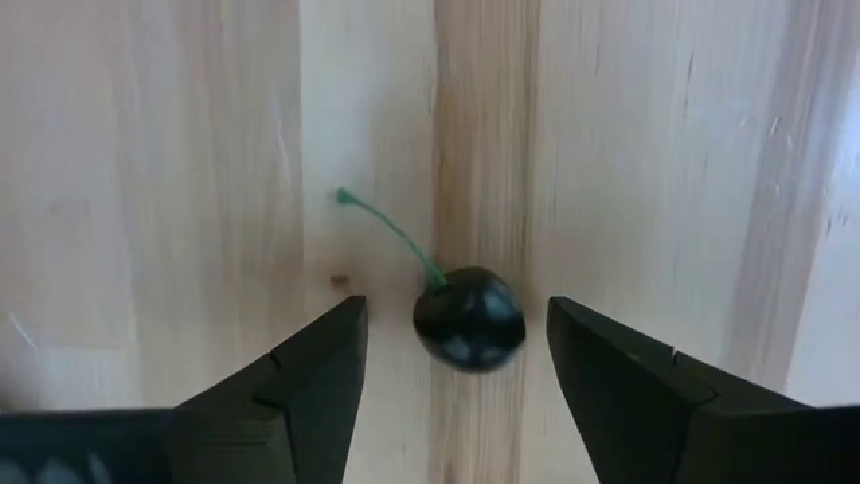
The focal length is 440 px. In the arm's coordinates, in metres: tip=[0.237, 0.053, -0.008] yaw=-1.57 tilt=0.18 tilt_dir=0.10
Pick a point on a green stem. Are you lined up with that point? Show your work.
Green stem: pixel (405, 238)
Going straight down, the gripper lands at: (469, 315)
Error right in the image ~ -0.016 m
Error up in the image ~ 0.019 m
Image right, in the arm's axes = (cos(yaw), sin(yaw)) = (cos(-1.57), sin(-1.57)) = (0.001, -1.000)
Image up, in the arm's axes = (-sin(yaw), cos(yaw)) = (1.000, 0.001)
Move = error right * image right + error up * image up = -0.016 * (0.001, -1.000) + 0.019 * (1.000, 0.001) = (0.019, 0.016) m
Target = tip + move = (0.237, 0.053) + (0.019, 0.016) = (0.256, 0.069) m
Distance to move = sqrt(0.019**2 + 0.016**2) = 0.025 m
Lined up (within 0.02 m)? 0.025 >= 0.02, so no
